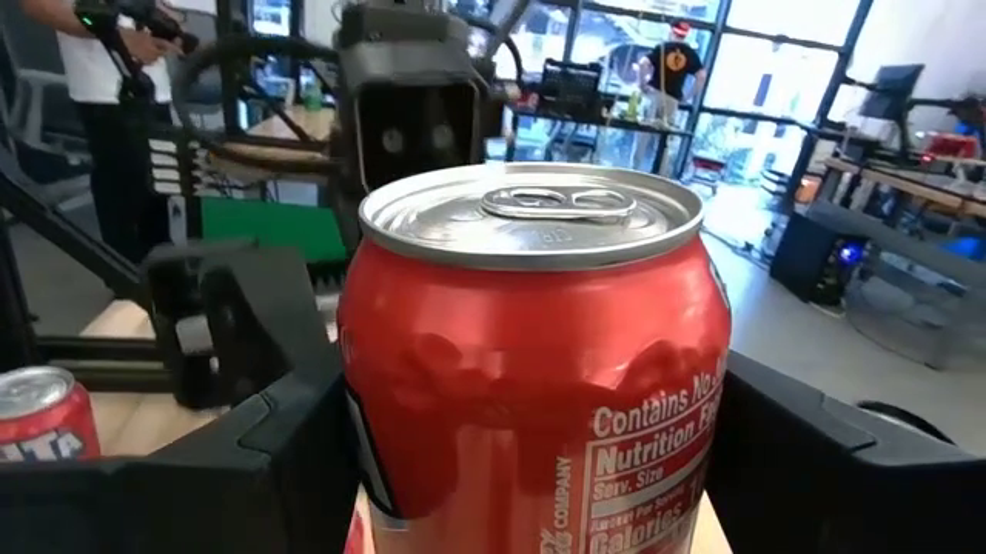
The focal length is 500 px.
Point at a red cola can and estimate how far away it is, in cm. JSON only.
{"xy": [535, 308], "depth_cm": 6.4}
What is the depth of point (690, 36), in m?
4.078
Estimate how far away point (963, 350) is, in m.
2.671
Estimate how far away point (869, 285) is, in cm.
317.8
